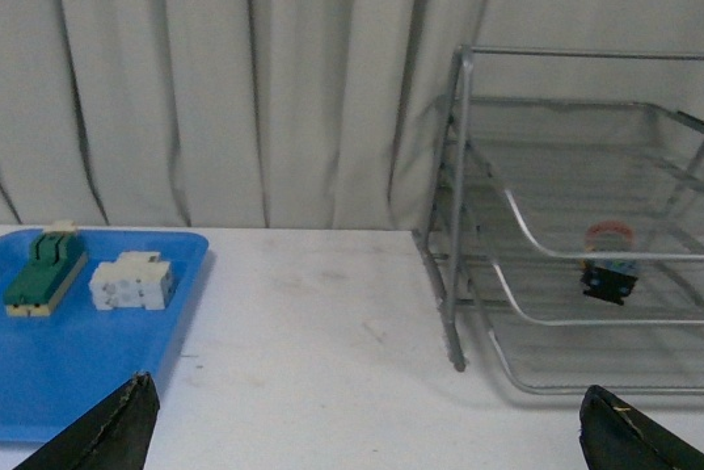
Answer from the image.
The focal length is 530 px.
<question>For my lab report, what is the width of the white block at column 129, row 284? (in cm) Format: JSON</question>
<answer>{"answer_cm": 8.5}</answer>
<question>What distance separates the white block at column 129, row 284 from the green-and-cream block at column 42, row 273? (in cm) Format: JSON</question>
<answer>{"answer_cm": 10.8}</answer>
<question>How far from the camera would you say the green-and-cream block at column 42, row 273 is? (in cm) Format: JSON</question>
<answer>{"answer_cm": 58.5}</answer>
<question>So how far away from us is the rack in this picture? (in cm) Format: JSON</question>
<answer>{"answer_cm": 50.7}</answer>
<question>How far into the scene is the white block at column 129, row 284, counting from the camera? (in cm) Format: JSON</question>
<answer>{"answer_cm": 56.5}</answer>
